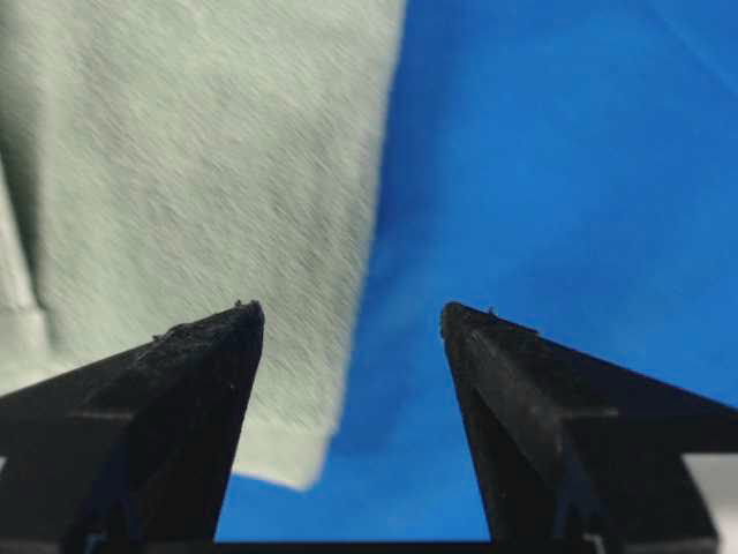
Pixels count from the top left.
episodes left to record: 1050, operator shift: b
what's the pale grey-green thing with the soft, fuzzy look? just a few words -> a piece of cloth
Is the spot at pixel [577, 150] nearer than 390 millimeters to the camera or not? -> yes
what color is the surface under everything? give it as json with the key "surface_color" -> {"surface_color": "blue"}
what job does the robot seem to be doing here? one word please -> folding
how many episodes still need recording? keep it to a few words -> 1050 episodes
